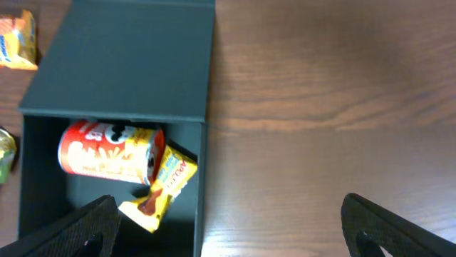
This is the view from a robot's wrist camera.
The correct sideways move for the gripper to line up with the lid is to the left.
In camera directions, the lid at (x=124, y=68) must be moved to the can at (x=108, y=150) by 11 millimetres left, 96 millimetres down and 16 millimetres back.
To avoid the yellow snack packet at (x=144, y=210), the gripper should sidestep right.
Vertical direction in the photo, the lid to the yellow snack packet: down.
